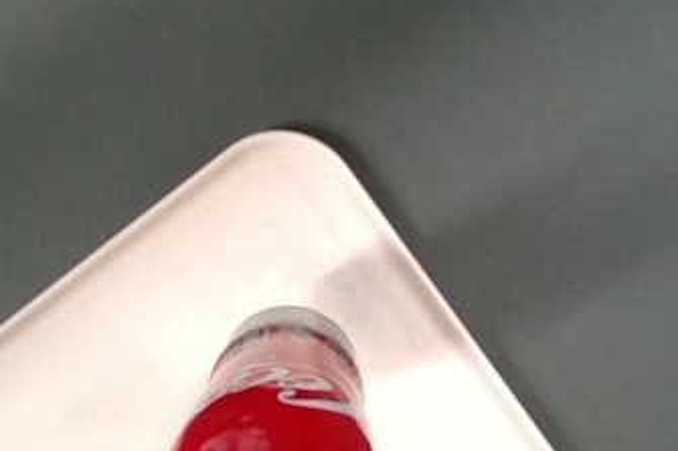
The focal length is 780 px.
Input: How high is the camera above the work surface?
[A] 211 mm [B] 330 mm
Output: [B]
